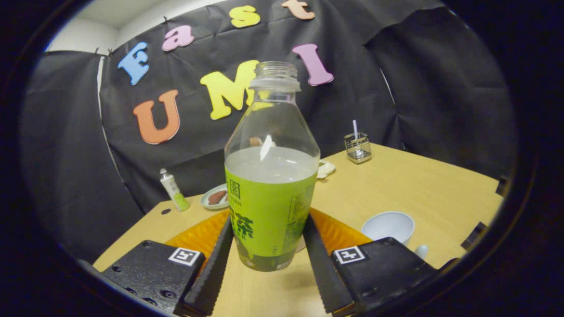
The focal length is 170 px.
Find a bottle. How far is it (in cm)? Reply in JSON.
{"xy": [271, 150], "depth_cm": 9.3}
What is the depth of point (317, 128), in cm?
81.3
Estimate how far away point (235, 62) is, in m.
0.771
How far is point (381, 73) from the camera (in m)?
0.754
